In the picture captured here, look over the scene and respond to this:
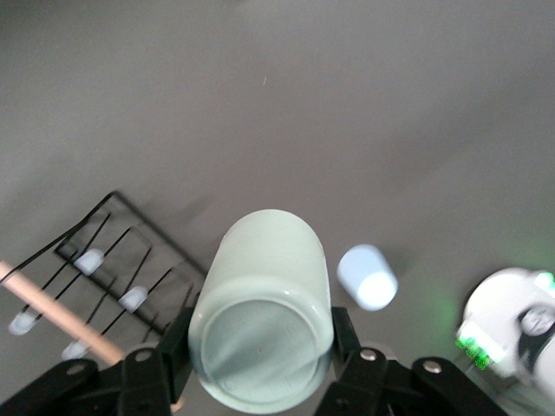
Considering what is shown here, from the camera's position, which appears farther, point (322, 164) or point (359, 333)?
point (359, 333)

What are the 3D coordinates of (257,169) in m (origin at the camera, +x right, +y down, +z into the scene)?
(-0.032, -0.059, 0.500)

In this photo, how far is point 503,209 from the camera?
0.57 meters

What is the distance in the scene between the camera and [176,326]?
13.8 cm

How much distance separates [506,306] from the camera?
0.54 meters

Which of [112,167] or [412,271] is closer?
[112,167]

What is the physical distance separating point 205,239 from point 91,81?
0.27 m

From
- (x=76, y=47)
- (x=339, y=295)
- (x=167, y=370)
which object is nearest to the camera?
(x=167, y=370)

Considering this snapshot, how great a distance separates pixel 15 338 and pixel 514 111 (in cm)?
86.9

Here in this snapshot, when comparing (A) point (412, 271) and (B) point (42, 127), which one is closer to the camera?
(B) point (42, 127)

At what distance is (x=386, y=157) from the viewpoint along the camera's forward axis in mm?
517

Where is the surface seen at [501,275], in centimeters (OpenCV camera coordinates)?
(39.1, 11.6, 58.6)

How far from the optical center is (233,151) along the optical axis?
488mm

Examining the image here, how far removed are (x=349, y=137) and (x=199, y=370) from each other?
431 mm

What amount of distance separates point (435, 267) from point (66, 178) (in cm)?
60.4

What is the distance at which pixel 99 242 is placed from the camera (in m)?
0.50

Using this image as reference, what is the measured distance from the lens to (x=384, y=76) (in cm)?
48.3

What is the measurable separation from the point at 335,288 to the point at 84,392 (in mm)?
500

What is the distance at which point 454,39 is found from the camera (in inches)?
18.87

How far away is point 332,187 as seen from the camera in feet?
1.71

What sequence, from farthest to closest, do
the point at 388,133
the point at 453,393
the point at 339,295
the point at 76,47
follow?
1. the point at 339,295
2. the point at 388,133
3. the point at 76,47
4. the point at 453,393

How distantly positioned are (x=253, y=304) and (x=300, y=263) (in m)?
0.03

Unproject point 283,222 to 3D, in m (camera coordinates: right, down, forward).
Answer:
(0.002, 0.007, 0.192)
